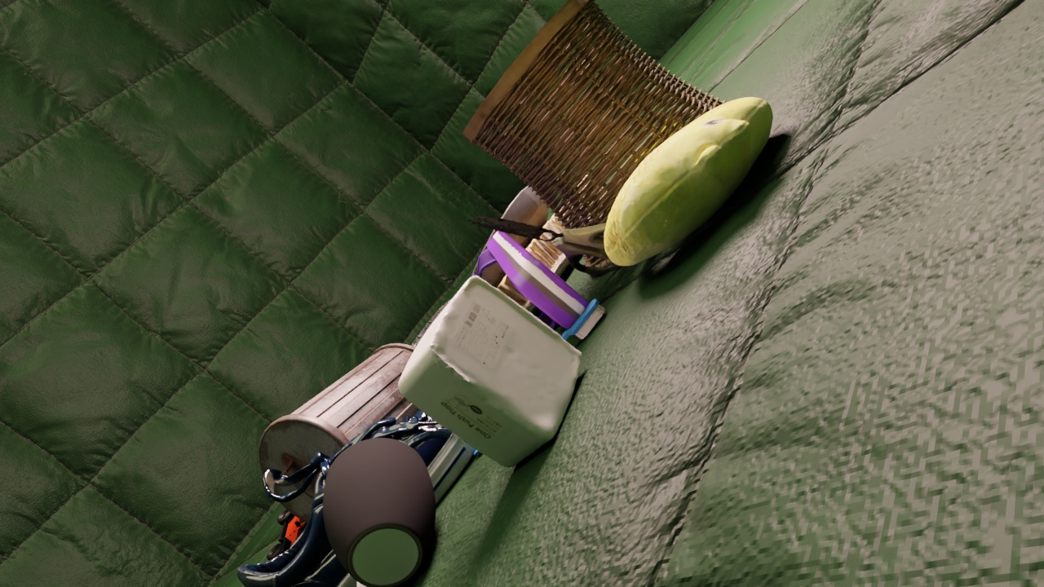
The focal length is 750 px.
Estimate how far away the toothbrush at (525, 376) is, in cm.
62.8
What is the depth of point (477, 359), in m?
0.520
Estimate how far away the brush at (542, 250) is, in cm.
97.8
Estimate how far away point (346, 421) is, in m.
0.761
